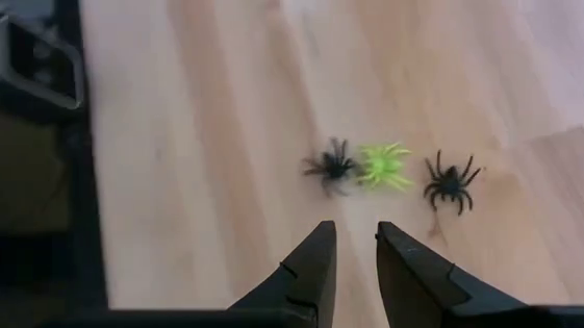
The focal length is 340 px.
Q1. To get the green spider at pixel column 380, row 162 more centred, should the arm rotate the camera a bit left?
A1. No.

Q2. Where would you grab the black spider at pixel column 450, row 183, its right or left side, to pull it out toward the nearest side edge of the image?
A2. Right.

